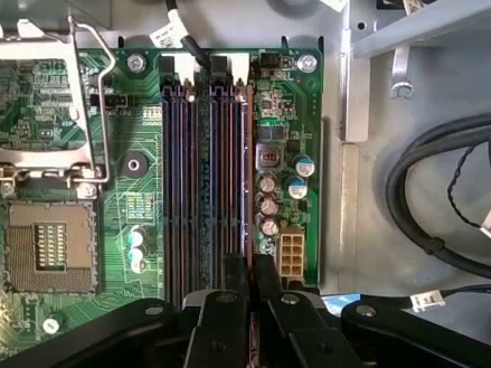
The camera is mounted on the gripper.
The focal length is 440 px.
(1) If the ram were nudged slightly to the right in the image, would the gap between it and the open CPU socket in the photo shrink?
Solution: No
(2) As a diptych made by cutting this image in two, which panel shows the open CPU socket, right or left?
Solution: Left
